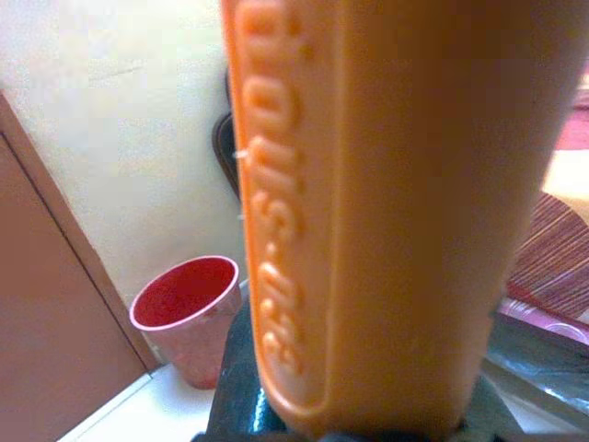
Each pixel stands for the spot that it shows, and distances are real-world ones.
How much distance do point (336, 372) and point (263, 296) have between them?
0.060 feet

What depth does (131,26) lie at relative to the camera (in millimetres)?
870

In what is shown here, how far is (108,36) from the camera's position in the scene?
846 mm

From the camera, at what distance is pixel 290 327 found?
6.6cm

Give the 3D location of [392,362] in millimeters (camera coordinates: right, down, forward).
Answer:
(16, 23, 60)

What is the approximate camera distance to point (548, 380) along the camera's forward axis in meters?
0.700

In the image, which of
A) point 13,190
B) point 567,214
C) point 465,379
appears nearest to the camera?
point 465,379

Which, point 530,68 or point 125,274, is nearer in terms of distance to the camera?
point 530,68

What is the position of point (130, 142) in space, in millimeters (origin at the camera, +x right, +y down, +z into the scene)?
(-420, -200, 934)

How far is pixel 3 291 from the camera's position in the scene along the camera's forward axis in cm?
83.8

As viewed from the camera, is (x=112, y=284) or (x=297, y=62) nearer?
(x=297, y=62)

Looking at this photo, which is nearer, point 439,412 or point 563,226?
point 439,412

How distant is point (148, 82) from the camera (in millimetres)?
925

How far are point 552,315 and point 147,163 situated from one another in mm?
942

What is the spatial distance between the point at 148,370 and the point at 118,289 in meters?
0.297

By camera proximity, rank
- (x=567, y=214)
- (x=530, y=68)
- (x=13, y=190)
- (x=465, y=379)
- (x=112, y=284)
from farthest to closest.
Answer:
1. (x=112, y=284)
2. (x=13, y=190)
3. (x=567, y=214)
4. (x=465, y=379)
5. (x=530, y=68)

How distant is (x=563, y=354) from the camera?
24.99 inches

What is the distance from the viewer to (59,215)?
87.5 centimetres

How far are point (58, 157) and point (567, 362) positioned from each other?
43.53 inches

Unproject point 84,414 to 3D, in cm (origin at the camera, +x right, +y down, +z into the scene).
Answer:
(-59.1, 53.6, 103.0)

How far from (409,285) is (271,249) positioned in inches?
0.90

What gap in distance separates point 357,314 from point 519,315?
2.369ft

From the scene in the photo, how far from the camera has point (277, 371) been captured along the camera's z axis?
2.84 inches
